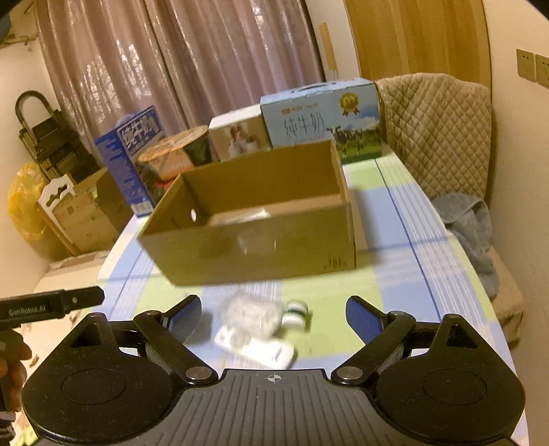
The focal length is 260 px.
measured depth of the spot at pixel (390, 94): 22 inches
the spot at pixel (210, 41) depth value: 46 inches
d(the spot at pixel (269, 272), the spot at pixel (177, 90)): 55 inches
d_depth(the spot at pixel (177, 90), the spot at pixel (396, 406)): 48 inches
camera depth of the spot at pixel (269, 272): 16 inches
